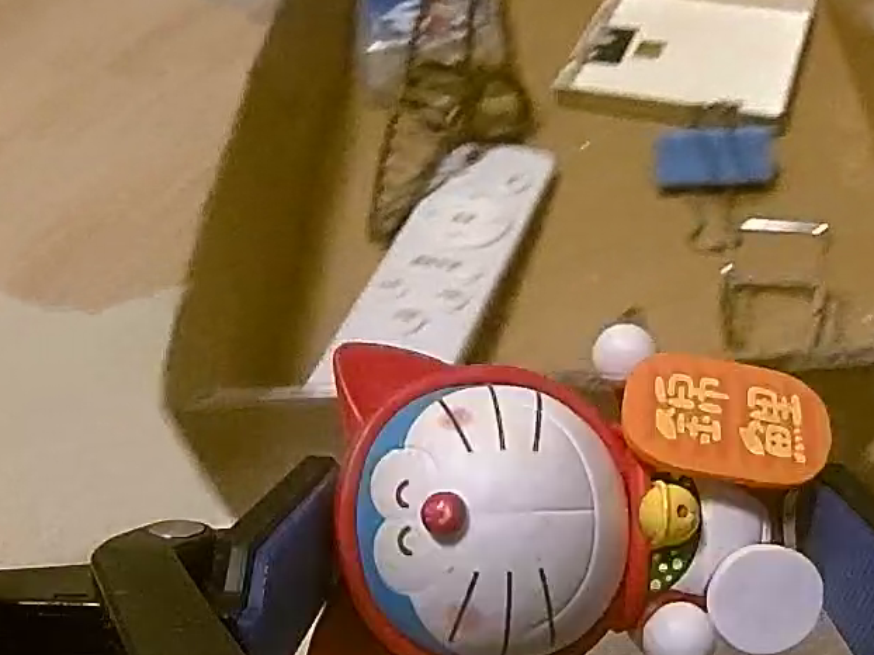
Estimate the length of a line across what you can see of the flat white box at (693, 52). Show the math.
True size: about 9.1 cm
Endpoints: (581, 39), (803, 65)
Size in pixels = sqrt((803 - 581)^2 + (65 - 39)^2) = 224 px
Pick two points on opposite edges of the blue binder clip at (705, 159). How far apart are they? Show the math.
True size: about 4.1 cm
Endpoints: (654, 161), (775, 157)
Size in pixels = sqrt((775 - 654)^2 + (161 - 157)^2) = 121 px
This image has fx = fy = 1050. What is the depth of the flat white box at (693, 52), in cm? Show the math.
Depth = focal length * true size / size in pixels = 1050 * 9.1 / 224 = 42.7 cm
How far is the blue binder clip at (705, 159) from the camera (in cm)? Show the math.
Depth = focal length * true size / size in pixels = 1050 * 4.1 / 121 = 35.6 cm
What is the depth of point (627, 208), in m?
0.360
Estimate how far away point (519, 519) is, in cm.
11.3
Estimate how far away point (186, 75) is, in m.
0.441
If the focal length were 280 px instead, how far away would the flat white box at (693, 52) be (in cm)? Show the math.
Depth = focal length * true size / size in pixels = 280 * 9.1 / 224 = 11.4 cm
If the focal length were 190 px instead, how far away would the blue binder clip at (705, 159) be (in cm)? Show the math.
Depth = focal length * true size / size in pixels = 190 * 4.1 / 121 = 6.4 cm
